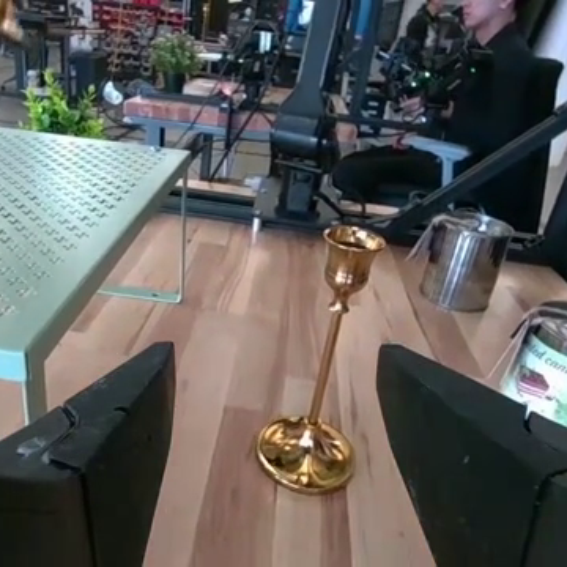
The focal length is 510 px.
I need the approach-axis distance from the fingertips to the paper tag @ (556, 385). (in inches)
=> ~8.5 inches.
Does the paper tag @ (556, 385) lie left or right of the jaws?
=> Right.
